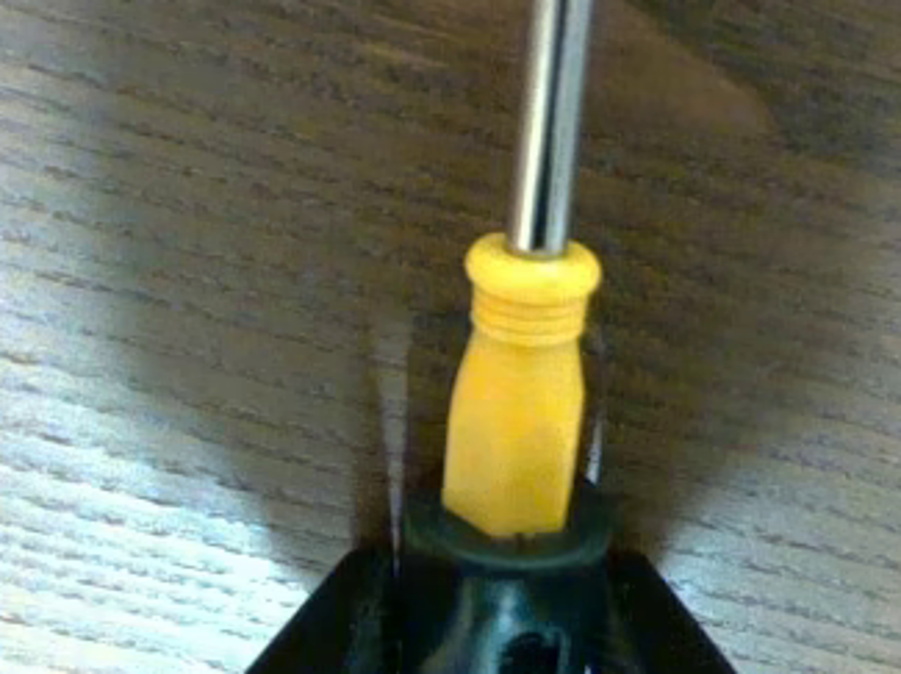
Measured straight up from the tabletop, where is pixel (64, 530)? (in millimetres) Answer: Its height is 0 millimetres.
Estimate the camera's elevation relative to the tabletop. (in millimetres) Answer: It's 75 millimetres up.
